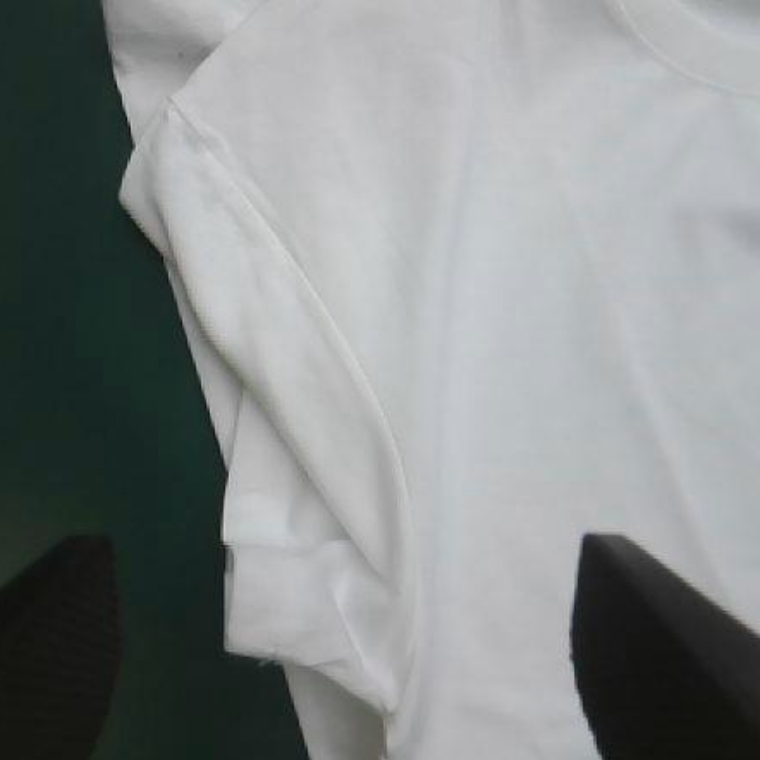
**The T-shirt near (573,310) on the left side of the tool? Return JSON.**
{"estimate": false}

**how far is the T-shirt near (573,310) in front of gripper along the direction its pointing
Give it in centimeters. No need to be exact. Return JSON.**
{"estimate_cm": 21}

